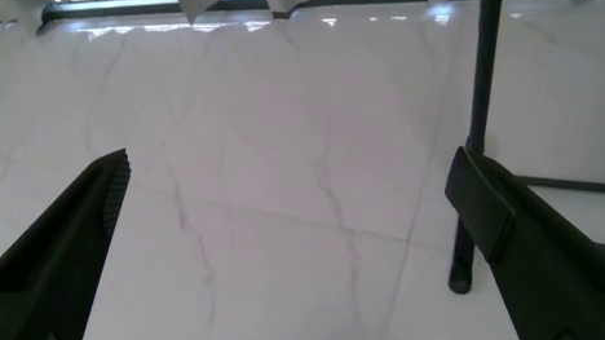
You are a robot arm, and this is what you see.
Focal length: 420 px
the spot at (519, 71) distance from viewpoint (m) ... 1.19
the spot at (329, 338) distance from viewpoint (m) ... 0.84
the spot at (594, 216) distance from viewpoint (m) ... 0.89
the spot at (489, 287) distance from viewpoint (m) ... 0.85
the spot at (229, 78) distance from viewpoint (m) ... 1.44
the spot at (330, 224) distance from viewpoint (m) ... 1.00
